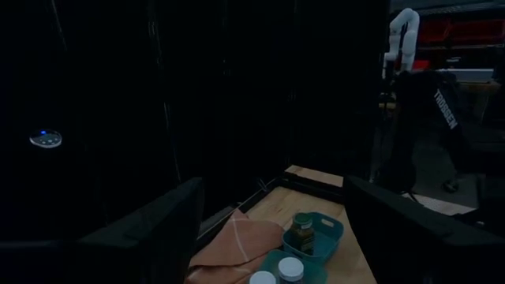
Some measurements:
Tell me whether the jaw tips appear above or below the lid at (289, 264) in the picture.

Above

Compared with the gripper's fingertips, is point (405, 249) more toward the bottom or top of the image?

Bottom

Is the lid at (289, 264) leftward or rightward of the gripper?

Right

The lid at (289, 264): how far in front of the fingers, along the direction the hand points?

About 26.5 centimetres

